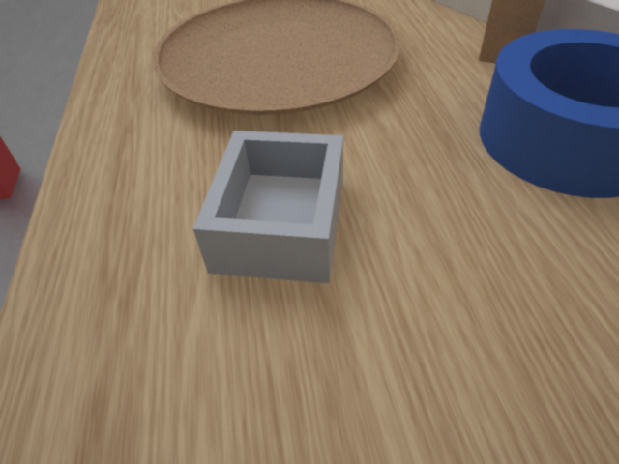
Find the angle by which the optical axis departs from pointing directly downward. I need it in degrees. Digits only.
43
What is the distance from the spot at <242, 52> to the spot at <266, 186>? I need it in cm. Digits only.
18.2
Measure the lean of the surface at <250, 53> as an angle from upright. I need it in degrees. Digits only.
90
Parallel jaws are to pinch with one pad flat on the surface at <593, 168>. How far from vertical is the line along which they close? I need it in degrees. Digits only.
90
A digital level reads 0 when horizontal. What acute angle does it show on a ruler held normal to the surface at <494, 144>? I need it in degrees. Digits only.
0
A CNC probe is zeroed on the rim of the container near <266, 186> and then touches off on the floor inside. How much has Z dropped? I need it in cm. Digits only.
2.6
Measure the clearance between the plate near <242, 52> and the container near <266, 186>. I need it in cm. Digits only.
4.6
